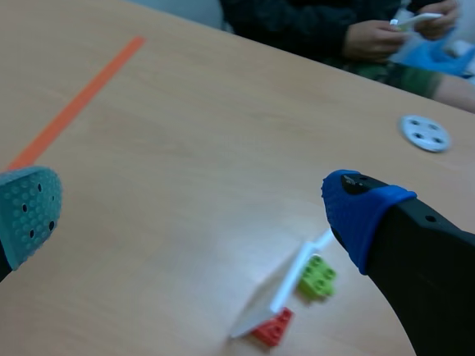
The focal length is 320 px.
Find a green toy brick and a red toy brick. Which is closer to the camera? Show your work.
Green toy brick: pixel (316, 276), depth ≈ 30.8 cm
Red toy brick: pixel (272, 327), depth ≈ 27.2 cm
Depths: 27.2 < 30.8
Answer: red toy brick
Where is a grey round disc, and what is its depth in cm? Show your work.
Location: (426, 134)
Edges: (399, 121), (448, 145)
Span in pixels = √((448 − 399)² + (145 − 121)²) = 55 px
Real span ≈ 7.8 cm
Depth = focal length × real span ÷ span in pixels = 320 × 7.8 ÷ 55 = 45.4 cm
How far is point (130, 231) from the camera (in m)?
0.328
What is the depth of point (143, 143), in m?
0.398
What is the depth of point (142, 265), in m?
0.309
